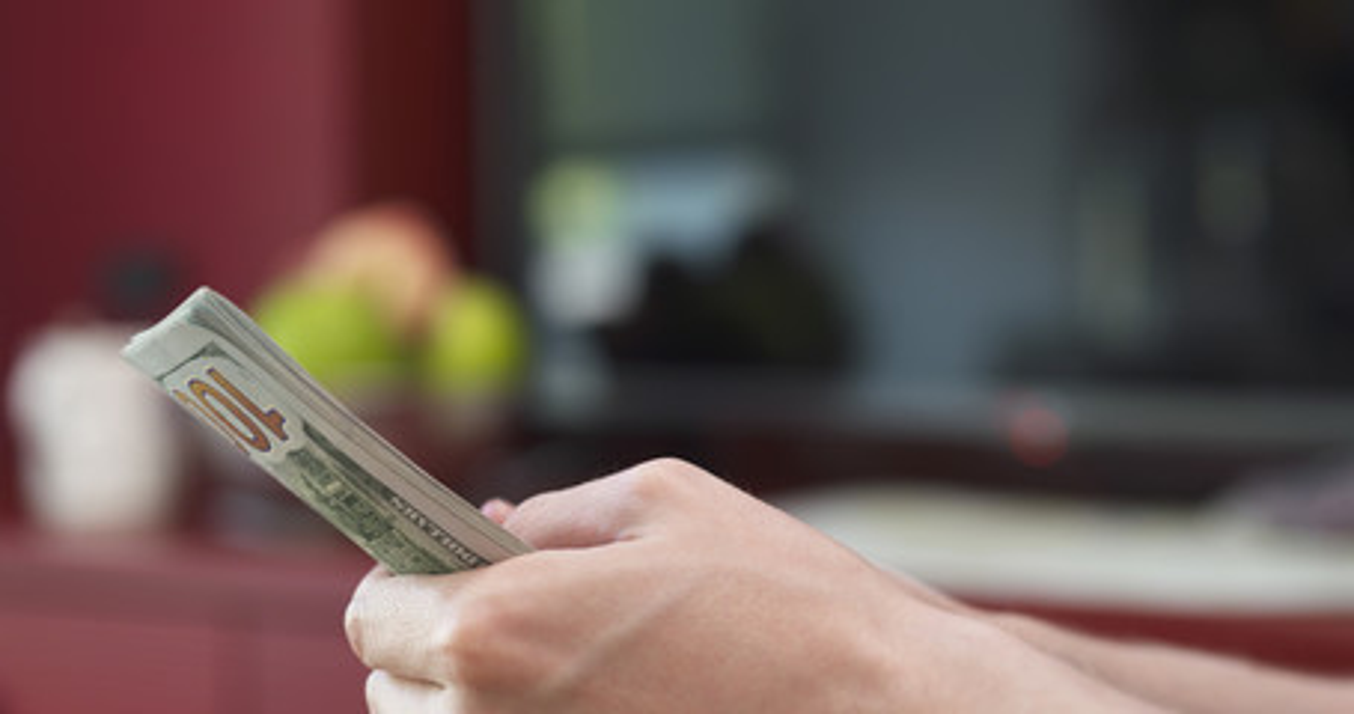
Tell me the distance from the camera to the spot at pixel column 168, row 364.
25.4 in

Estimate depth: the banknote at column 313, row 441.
25.9 in

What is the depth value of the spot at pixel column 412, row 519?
26.3 in

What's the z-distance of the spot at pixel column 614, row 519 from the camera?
27.7 in

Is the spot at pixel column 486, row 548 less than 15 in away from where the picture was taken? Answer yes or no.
No

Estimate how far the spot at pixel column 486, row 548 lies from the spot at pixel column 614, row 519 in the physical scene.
1.7 in

